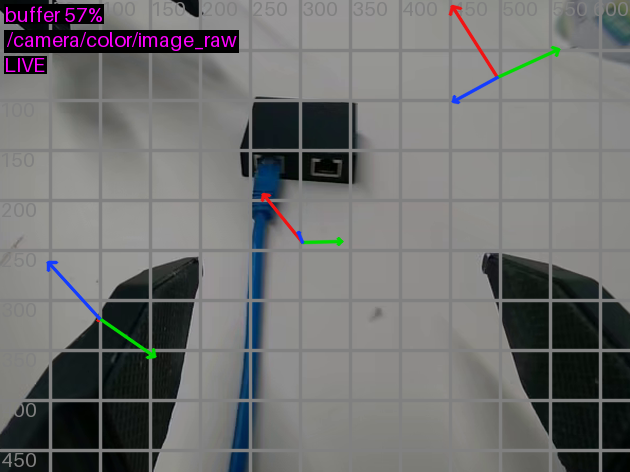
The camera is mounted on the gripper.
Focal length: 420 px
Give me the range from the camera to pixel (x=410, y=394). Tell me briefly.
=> That's 13.9 cm.
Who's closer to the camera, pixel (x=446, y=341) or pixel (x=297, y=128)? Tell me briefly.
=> Pixel (x=446, y=341) is closer.
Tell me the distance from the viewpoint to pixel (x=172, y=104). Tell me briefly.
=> Close to 24.1 cm.
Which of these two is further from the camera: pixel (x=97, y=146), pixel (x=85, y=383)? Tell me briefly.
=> Pixel (x=97, y=146) is deeper.
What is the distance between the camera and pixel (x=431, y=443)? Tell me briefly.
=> Looks like 12.7 cm.
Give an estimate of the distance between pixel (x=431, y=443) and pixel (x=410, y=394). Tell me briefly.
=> My estimate is 1.6 cm.
